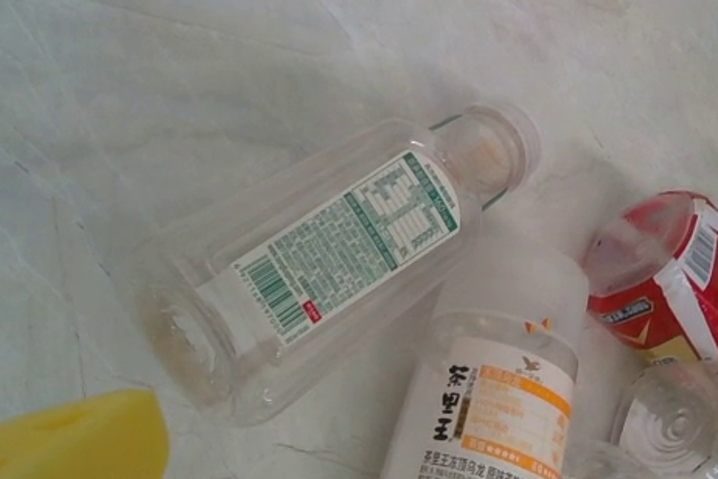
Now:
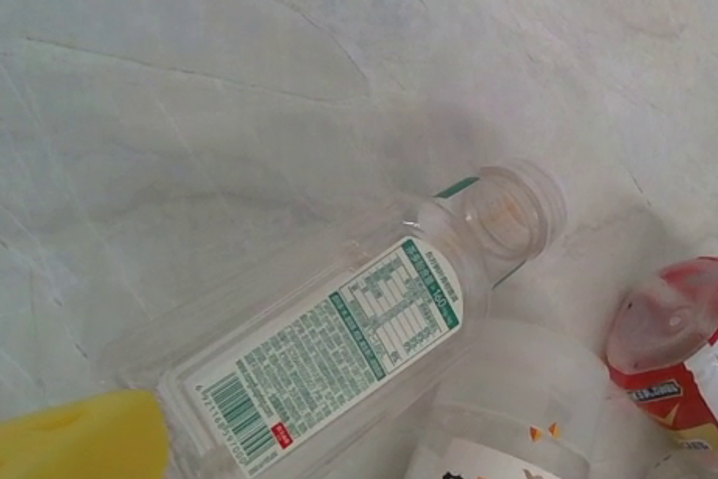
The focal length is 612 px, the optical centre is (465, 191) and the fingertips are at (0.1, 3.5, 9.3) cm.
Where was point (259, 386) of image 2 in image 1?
[289, 268]
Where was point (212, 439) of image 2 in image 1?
[251, 311]
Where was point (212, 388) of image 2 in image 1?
[248, 267]
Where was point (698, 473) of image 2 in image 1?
[670, 387]
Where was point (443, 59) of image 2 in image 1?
[417, 22]
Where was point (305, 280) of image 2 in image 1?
[321, 183]
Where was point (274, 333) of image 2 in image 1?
[298, 224]
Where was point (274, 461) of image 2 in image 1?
[306, 333]
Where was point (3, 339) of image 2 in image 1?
[32, 257]
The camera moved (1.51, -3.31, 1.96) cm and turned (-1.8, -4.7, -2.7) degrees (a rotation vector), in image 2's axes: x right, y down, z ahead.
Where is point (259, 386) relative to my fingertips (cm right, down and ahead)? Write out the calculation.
Match in image 1: (289, 268)
Lens distortion: small
With the camera's turn undone = (289, 268) rotated by (1.8, 4.7, 2.7) degrees = (340, 240)
Parallax in y = 240 - 386 = -146 px
Pixels from centre = 240 - 191 = 49 px
Depth = (focal length * move down - pixels from centre * move ahead) / parallax = (612 * (-3.31) - 49 * 1.96) / (-146) = (-2025.72 - 96.04) / (-146) = -2121.76 / (-146) = 14.5 cm
Right of the camera = (x - centre x) * depth / focal length = (259 - 465) * 14.5 / 612 = -4.9 cm
Down from the camera = (y - centre y) * depth / focal length = (386 - 191) * 14.5 / 612 = 4.6 cm
Offset = (right, down, depth) - fingertips = (-4.9, 4.6, 14.5) - (0.1, 3.5, 9.3) = (-5.0, 1.1, 5.2) cm
If I closed now, would that point be between the fingertips? no
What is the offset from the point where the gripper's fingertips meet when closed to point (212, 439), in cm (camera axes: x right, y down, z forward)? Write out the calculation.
Match in image 1: (251, 311)
Lens distortion: small
With the camera's turn undone = (251, 311) rotated by (1.8, 4.7, 2.7) degrees = (302, 280)
Parallax in y = 280 - 439 = -159 px
Pixels from centre = 280 - 191 = 89 px
Depth = (focal length * move down - pixels from centre * move ahead) / parallax = (612 * (-3.31) - 89 * 1.96) / (-159) = (-2025.72 - 174.44) / (-159) = -2200.16 / (-159) = 13.8 cm
Right of the camera = (x - centre x) * depth / focal length = (212 - 465) * 13.8 / 612 = -5.7 cm
Down from the camera = (y - centre y) * depth / focal length = (439 - 191) * 13.8 / 612 = 5.6 cm
Offset = (right, down, depth) - fingertips = (-5.7, 5.6, 13.8) - (0.1, 3.5, 9.3) = (-5.8, 2.1, 4.5) cm
If I closed now, would that point be between the fingertips? no
